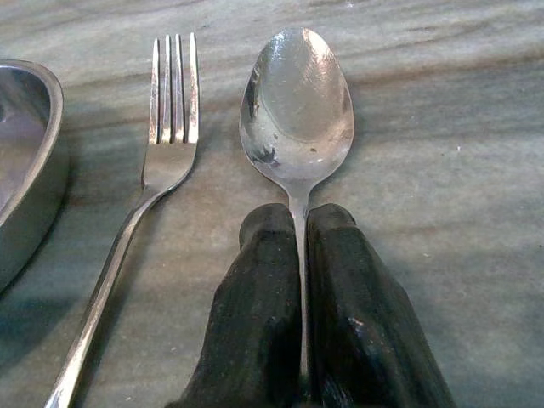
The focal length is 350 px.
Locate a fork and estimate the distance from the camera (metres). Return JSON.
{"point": [171, 127], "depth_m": 0.13}
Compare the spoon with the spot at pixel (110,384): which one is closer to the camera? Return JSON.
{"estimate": "spot at pixel (110,384)"}
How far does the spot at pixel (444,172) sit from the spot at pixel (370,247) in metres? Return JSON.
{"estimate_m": 0.04}
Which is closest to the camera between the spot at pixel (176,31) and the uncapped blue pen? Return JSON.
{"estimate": null}
